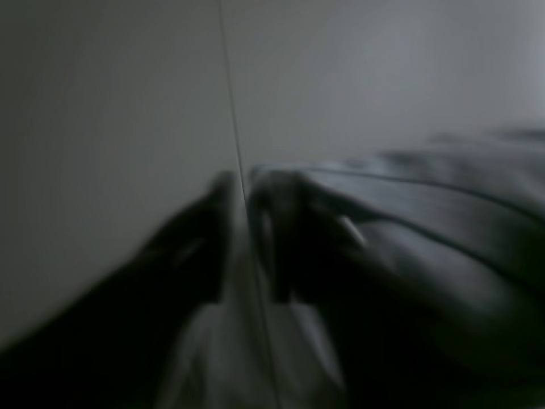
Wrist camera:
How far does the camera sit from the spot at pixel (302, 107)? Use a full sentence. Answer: The camera sees the spot at pixel (302, 107) at a depth of 215 millimeters.
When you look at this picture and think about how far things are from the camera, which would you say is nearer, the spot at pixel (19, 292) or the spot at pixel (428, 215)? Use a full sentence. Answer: Between the spot at pixel (19, 292) and the spot at pixel (428, 215), the one more in the foreground is the spot at pixel (428, 215).
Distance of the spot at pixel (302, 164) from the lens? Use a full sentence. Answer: The distance from the camera to the spot at pixel (302, 164) is 205 millimeters.
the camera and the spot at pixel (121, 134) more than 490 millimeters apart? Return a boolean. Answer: False
